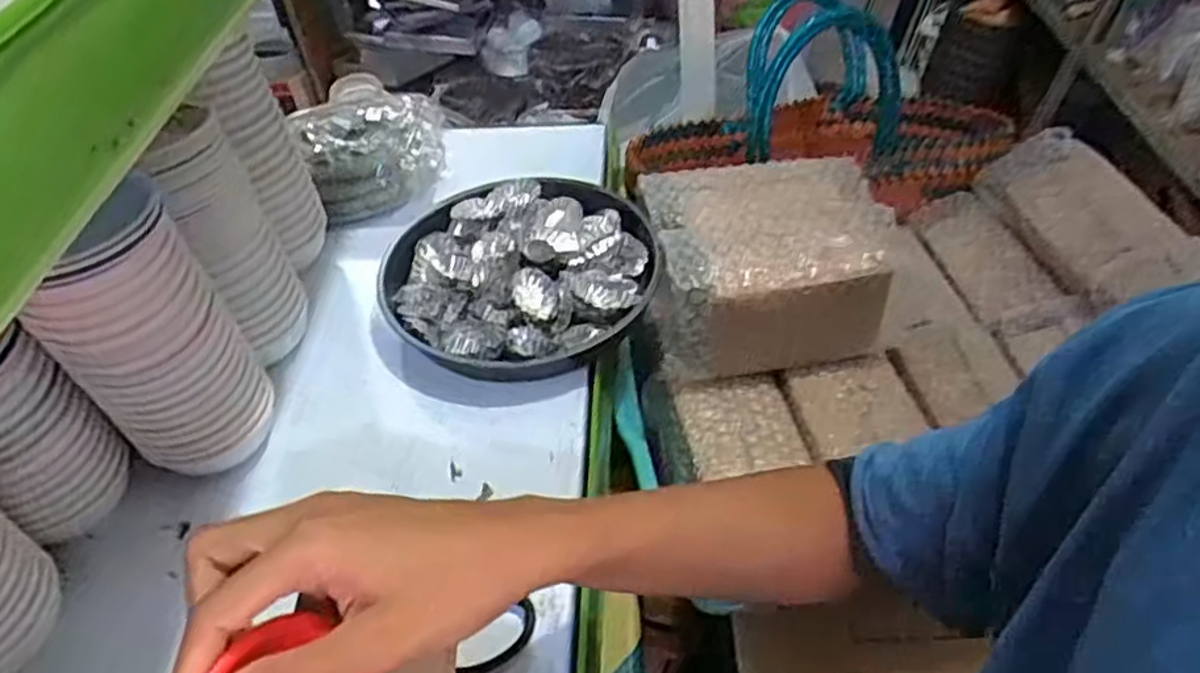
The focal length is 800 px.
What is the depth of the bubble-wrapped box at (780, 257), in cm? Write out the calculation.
Opposite edges: (649, 219), (895, 219)
Real size ≈ 19.3 cm
Size in the image = 895 − 649 = 246 px
Distance = focal length × real size ÷ size in the image = 800 × 19.3 ÷ 246 = 62.8 cm
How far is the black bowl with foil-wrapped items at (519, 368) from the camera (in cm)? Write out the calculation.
Opposite edges: (376, 278), (660, 278)
Real size ≈ 22.4 cm
Size in the image = 660 − 376 = 284 px
Distance = focal length × real size ÷ size in the image = 800 × 22.4 ÷ 284 = 63.1 cm
